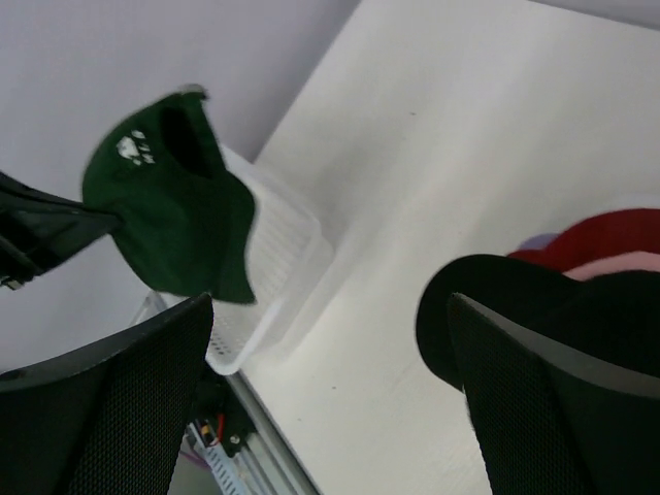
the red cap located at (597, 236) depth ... 26 centimetres
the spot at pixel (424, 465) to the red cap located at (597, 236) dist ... 36 centimetres
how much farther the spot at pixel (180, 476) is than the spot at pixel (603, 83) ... 24 centimetres
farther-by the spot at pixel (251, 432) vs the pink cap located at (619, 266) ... 42 centimetres
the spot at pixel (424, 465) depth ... 49 centimetres
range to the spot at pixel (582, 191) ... 46 centimetres
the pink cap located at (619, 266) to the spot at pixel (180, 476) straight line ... 77 centimetres
